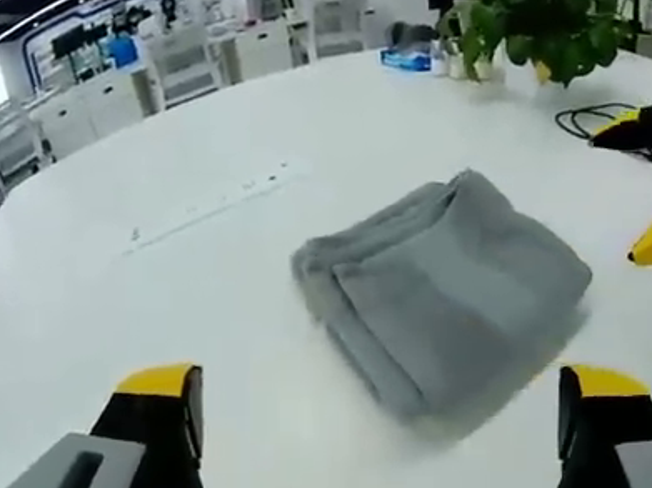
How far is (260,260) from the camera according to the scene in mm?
344

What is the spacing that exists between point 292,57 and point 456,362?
107.45 inches

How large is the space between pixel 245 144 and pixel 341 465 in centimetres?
50.3

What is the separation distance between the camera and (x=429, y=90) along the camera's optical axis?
2.116ft

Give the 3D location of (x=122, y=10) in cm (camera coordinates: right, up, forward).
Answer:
(-362.0, 359.7, 417.7)

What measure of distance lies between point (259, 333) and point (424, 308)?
0.133 m

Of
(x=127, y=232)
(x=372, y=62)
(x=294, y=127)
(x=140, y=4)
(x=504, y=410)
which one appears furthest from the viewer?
(x=140, y=4)

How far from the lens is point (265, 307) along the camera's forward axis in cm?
29.9

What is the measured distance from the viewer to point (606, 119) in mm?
470

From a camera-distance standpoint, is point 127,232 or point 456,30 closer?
point 127,232

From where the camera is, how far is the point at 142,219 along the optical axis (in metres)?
0.448

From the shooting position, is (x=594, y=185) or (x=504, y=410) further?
(x=594, y=185)

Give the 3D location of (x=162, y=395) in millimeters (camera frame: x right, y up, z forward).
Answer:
(-50, -45, 89)

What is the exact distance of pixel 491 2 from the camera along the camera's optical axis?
19.30 inches

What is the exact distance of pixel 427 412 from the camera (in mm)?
195

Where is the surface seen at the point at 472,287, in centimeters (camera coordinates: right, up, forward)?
(10.3, -3.2, 23.6)

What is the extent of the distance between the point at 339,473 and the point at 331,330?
0.113 m

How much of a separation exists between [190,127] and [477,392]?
71.4 cm

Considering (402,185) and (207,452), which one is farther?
(402,185)

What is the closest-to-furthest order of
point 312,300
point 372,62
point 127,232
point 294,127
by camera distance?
point 312,300
point 127,232
point 294,127
point 372,62

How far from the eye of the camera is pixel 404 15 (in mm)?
2534

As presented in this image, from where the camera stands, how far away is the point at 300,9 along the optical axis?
2567 millimetres

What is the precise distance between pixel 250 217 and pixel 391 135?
24.9 cm
